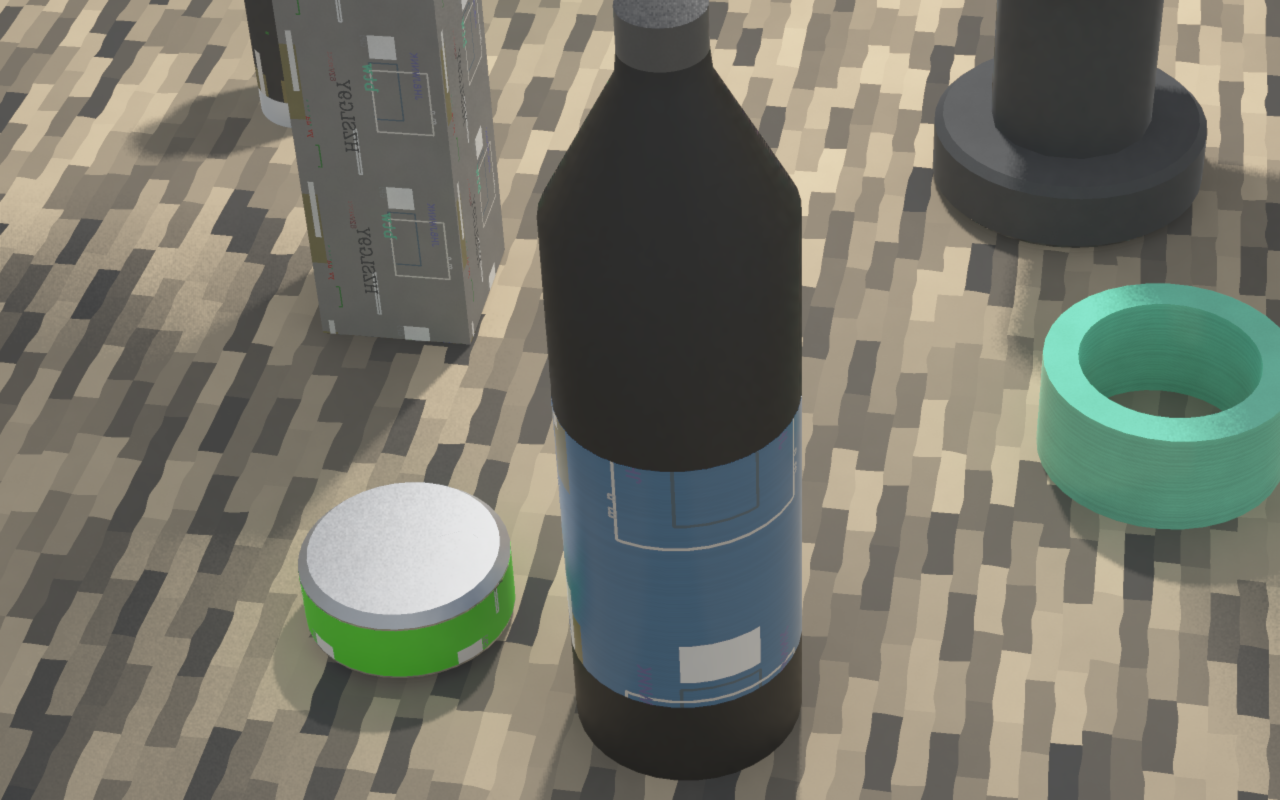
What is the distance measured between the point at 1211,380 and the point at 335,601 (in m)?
0.394

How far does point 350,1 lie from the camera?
1.054m

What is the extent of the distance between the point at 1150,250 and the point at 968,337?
11.1cm

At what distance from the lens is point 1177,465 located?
1.027 metres

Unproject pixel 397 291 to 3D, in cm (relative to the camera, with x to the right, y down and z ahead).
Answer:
(-11.0, -4.9, 115.0)

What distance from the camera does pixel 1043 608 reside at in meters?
1.017

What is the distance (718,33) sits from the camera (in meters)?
1.362

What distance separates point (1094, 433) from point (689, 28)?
0.332m

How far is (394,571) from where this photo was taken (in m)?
0.999

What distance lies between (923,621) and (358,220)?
313 millimetres

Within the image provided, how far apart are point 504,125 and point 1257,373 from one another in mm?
425

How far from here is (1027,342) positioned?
114.8cm

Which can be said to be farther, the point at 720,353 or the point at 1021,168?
the point at 1021,168

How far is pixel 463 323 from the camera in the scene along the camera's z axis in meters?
1.155

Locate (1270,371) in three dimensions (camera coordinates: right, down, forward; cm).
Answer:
(26.1, -1.2, 105.1)

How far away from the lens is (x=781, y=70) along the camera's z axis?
1.331m

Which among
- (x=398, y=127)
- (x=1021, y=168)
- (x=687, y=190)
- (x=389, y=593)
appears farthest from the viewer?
(x=1021, y=168)

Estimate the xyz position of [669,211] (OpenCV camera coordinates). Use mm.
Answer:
(9, -60, 801)

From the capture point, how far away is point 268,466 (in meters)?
1.104

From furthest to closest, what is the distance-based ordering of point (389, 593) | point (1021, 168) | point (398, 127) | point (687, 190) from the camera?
1. point (1021, 168)
2. point (398, 127)
3. point (389, 593)
4. point (687, 190)

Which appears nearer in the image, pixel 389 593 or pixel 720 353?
pixel 720 353

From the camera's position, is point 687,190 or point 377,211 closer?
point 687,190

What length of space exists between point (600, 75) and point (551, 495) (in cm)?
33.0
